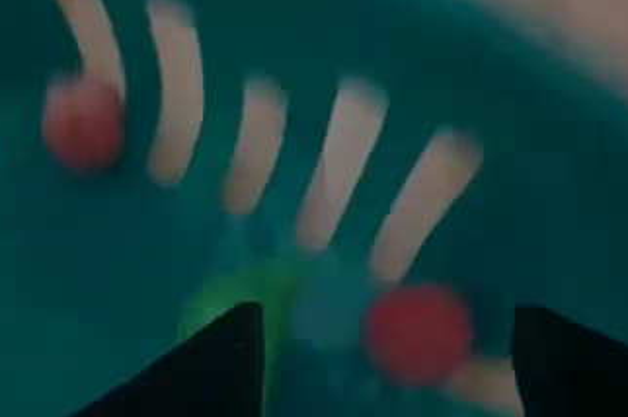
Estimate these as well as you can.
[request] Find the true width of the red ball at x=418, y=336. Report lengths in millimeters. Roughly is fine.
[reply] 33
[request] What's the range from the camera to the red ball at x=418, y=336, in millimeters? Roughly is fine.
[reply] 196
